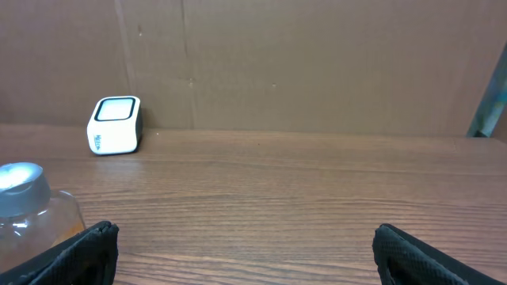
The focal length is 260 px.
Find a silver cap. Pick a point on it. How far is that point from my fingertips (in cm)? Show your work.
Where the fingertips would meet: pixel (250, 235), depth ≈ 9.5 cm
Silver cap: pixel (25, 191), depth ≈ 16.5 cm
Forward = object depth - fingertip depth = 16.5 - 9.5 = 7.0 cm
Right of the fingertips ≈ -14.6 cm
Down from the fingertips ≈ -0.3 cm
Straight-line distance = sqrt(forward^2 + right^2 + down^2) = sqrt(7.0^2 + (-14.6)^2 + (-0.3)^2) = 16.2 cm
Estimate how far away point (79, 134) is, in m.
0.608
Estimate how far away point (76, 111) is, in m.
0.651
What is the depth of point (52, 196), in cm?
18.8
